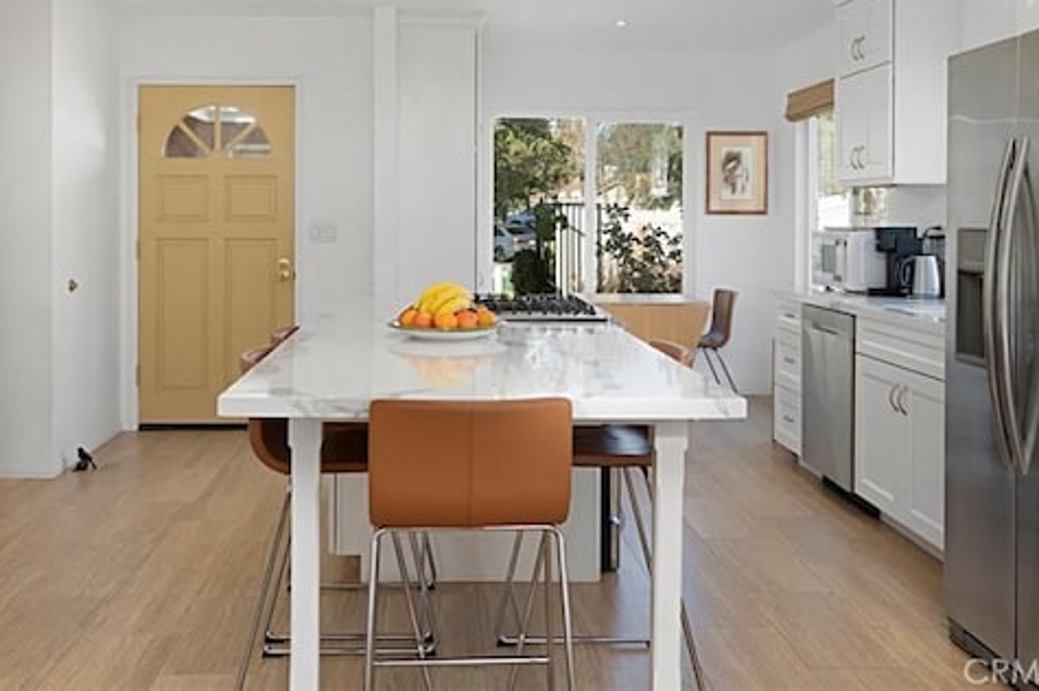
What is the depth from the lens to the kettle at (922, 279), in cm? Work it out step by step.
Edges: (921, 253), (920, 298)
Actual span parallel to the image plane: about 21.7 cm
Span in the image = sqrt((921 - 920)^2 + (298 - 253)^2) = 45 px
Focal length: about 990 px
Distance = focal length * actual span / span in the image = 990 * 21.7 / 45 = 477.4 cm
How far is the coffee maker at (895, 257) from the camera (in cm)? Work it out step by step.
Edges: (897, 226), (897, 296)
Actual span parallel to the image plane: about 33.8 cm
Span in the image = 296 - 226 = 70 px
Distance = focal length * actual span / span in the image = 990 * 33.8 / 70 = 478.0 cm
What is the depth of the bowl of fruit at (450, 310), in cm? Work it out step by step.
Edges: (389, 323), (497, 323)
Actual span parallel to the image plane: about 32.2 cm
Span in the image = 497 - 389 = 108 px
Distance = focal length * actual span / span in the image = 990 * 32.2 / 108 = 295.2 cm
